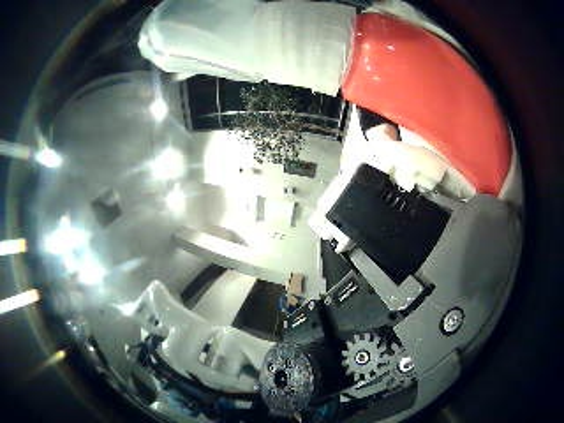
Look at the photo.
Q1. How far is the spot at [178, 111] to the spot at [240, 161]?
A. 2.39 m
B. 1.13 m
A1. A. 2.39 m

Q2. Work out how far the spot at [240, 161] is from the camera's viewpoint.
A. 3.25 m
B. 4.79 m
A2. A. 3.25 m

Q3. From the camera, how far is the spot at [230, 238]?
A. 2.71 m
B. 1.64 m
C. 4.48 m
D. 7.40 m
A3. C. 4.48 m

